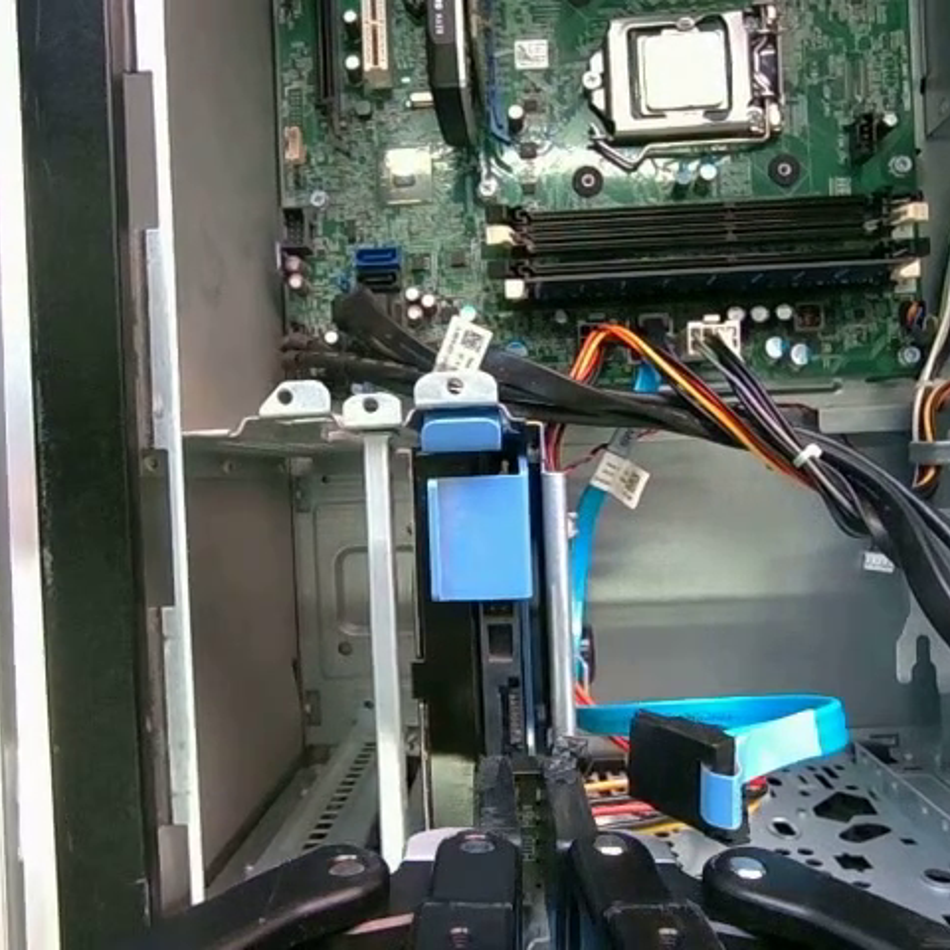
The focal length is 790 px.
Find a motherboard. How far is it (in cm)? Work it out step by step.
Position in the image: (681, 169)
Edge pixels: (282, 190), (919, 190)
Size in the image = 919 - 282 = 637 px
Actual size ≈ 24.4 cm
Distance from the camera = focal length × actual size / size in the image = 790 × 24.4 / 637 = 30.3 cm
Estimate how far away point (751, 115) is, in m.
0.296
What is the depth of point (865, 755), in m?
0.289
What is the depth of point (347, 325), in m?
0.272
